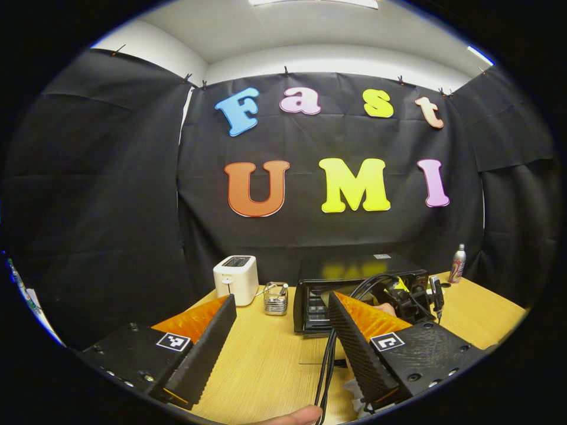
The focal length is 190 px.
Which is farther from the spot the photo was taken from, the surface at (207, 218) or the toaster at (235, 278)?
The surface at (207, 218), by depth.

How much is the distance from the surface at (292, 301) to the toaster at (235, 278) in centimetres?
Looks like 21.2 centimetres.

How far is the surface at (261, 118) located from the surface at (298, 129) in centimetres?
That's roughly 20.1 centimetres.

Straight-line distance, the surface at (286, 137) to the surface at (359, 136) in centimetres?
Just about 36.2 centimetres.

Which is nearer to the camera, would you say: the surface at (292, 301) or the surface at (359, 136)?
The surface at (292, 301).

